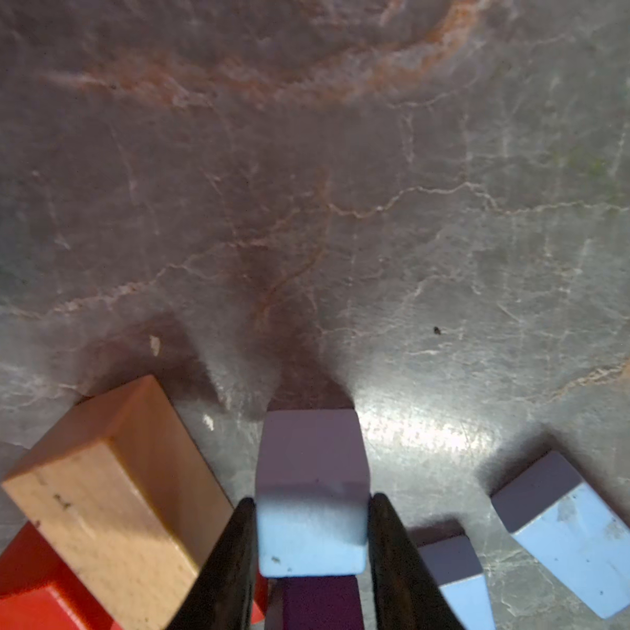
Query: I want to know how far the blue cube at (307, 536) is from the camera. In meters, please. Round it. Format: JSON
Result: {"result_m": 0.09}
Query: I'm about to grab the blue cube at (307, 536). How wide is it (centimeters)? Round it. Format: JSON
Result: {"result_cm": 3}
